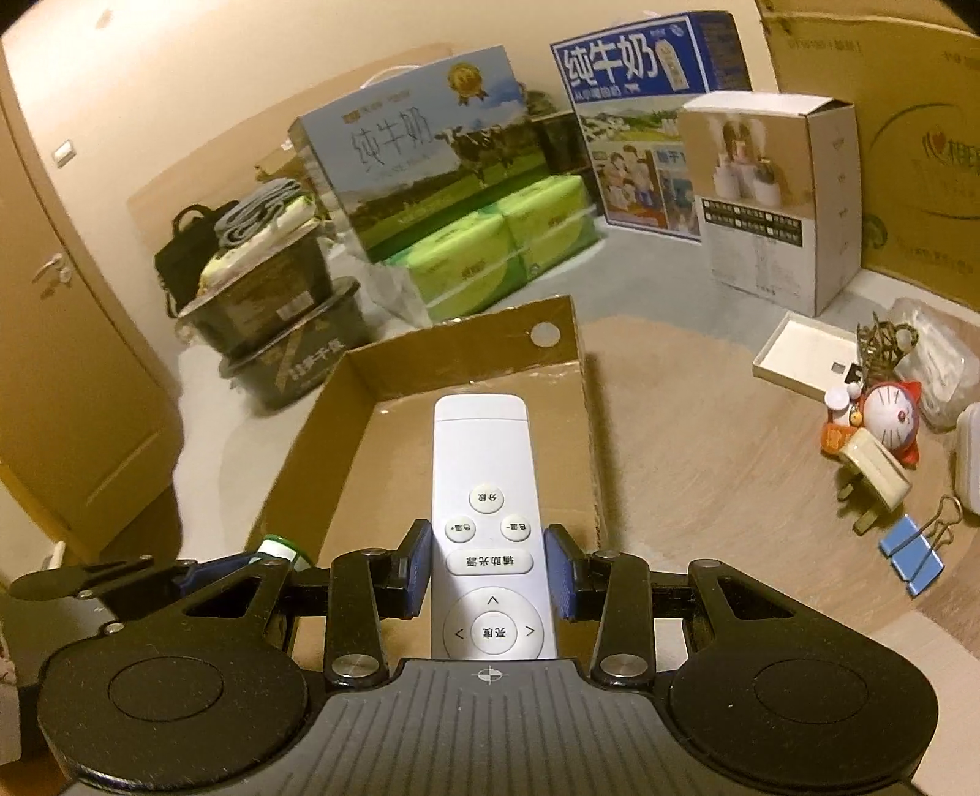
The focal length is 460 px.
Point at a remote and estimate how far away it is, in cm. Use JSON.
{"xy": [491, 600], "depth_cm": 11.9}
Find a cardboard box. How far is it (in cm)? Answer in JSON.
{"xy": [773, 167], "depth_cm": 26.5}
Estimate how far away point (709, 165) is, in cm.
32.0
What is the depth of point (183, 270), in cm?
112.3
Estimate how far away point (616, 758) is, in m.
0.04
